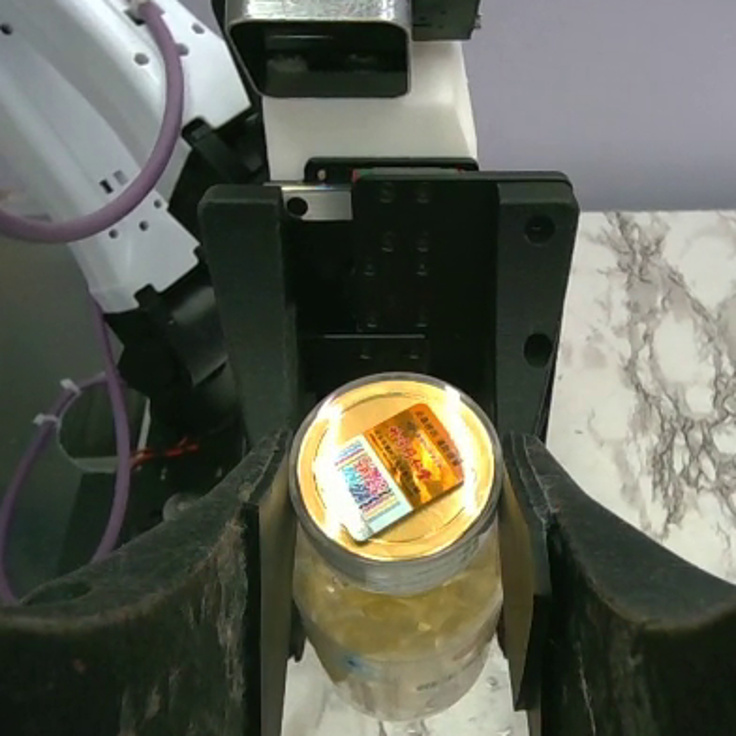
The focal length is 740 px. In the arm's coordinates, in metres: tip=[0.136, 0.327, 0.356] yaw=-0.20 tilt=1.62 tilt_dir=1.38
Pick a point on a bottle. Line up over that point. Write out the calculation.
Bottle: at (395, 472)
Where the gripper would land: below the image
Offset right in the image ≈ -0.002 m
Offset up in the image ≈ -0.013 m (measured in the arm's xy plane; from this camera angle, the point appears above the landing spot)
Image right, in the arm's axes = (cos(yaw), sin(yaw)) = (cos(-0.20), sin(-0.20)) = (0.980, -0.199)
Image up, in the arm's axes = (-sin(yaw), cos(yaw)) = (0.199, 0.980)
Move = offset right × image right + offset up × image up = -0.002 × (0.980, -0.199) + (-0.013) × (0.199, 0.980) = (-0.005, -0.012) m
Target = tip + move = (0.136, 0.327) + (-0.005, -0.012) = (0.131, 0.315) m
Distance to move = √((-0.005)² + (-0.012)²) = 0.013 m
Lined up already (within 0.02 m)? 0.013 < 0.02, so yes
